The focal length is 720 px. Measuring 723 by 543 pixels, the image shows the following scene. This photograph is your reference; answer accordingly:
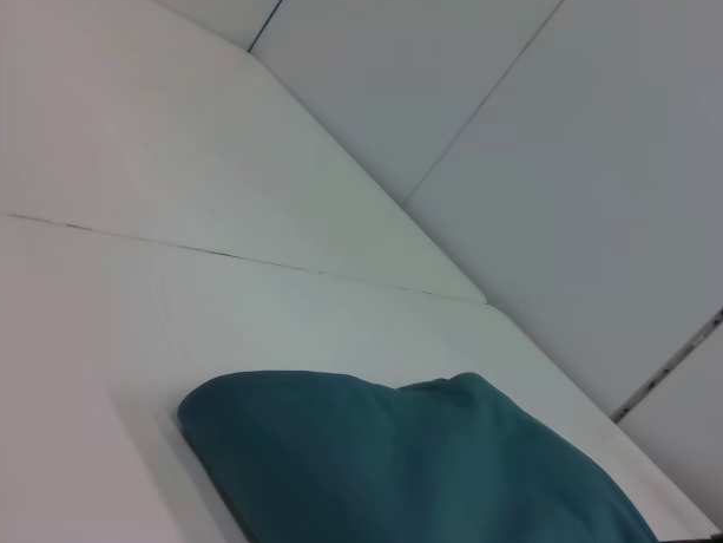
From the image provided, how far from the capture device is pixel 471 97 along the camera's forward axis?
0.954 m

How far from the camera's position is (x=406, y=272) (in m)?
0.751

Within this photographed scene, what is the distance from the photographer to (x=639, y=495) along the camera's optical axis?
0.661 meters

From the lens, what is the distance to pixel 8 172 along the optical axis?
0.403 m

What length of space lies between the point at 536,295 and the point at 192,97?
0.459m

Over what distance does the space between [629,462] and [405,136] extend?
0.516m

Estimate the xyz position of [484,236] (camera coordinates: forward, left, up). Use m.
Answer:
(0.924, -0.157, 0.045)

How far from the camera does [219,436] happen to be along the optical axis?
0.314 meters

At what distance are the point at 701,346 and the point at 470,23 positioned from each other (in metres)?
0.502

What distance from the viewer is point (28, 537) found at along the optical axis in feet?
0.752

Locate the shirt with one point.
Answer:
[425,476]

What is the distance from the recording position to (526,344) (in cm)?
83.5

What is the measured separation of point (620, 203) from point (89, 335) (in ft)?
2.187

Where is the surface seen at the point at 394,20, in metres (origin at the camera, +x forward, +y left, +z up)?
(1.030, -0.047, 0.356)

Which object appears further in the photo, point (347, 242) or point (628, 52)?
point (628, 52)

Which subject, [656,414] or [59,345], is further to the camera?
[656,414]

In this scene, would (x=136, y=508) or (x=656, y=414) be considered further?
(x=656, y=414)

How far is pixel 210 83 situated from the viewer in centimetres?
85.4
